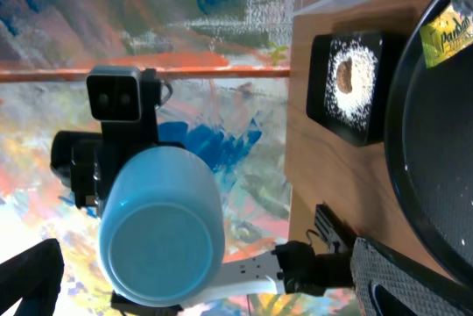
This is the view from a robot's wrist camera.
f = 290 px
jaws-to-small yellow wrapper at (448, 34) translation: 27.4 cm to the right; 6.4 cm up; 28.1 cm forward
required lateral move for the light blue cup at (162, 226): left
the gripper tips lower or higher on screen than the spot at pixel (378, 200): lower
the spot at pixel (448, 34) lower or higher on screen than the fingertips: higher
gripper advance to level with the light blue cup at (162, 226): 3.5 cm
